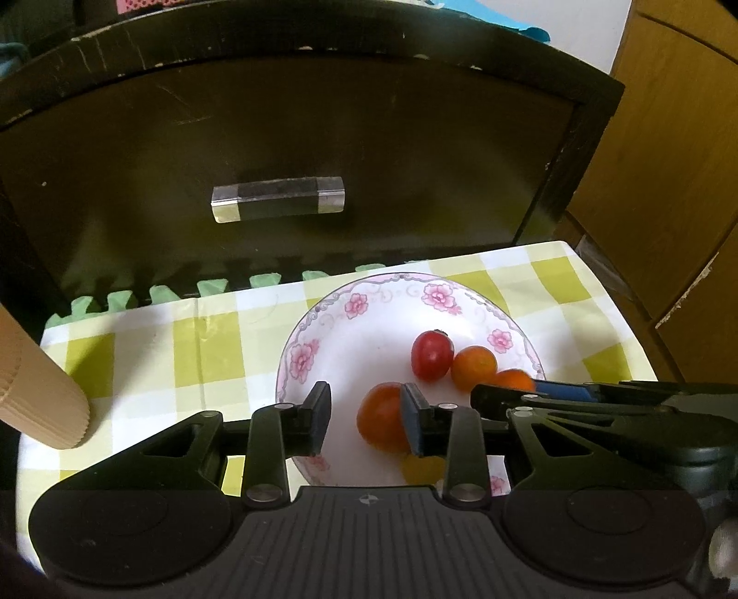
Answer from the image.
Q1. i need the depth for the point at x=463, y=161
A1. 24.2 centimetres or so.

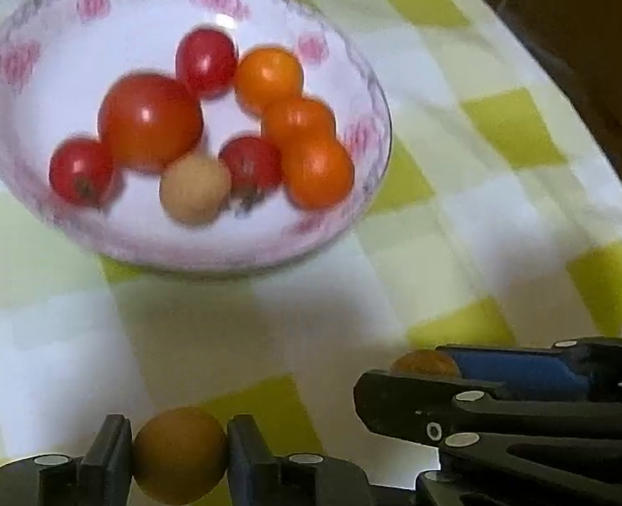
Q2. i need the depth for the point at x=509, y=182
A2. 34.2 centimetres or so.

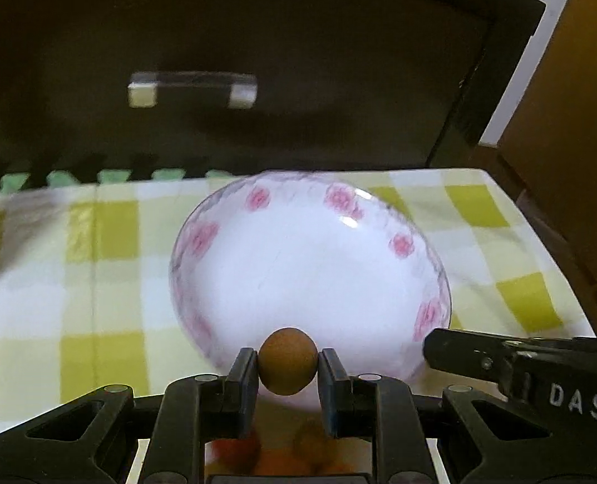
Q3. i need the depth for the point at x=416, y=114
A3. 35.4 centimetres or so.

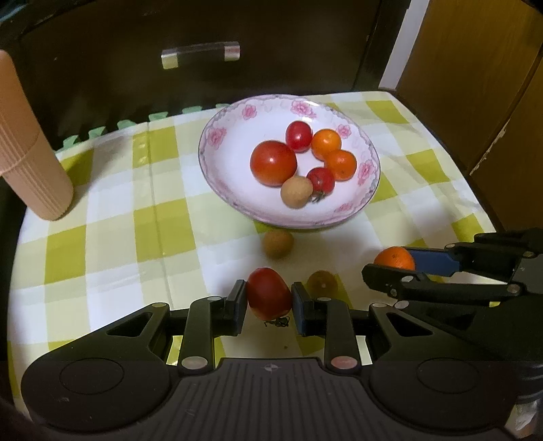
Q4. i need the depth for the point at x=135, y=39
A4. 19.6 centimetres or so.

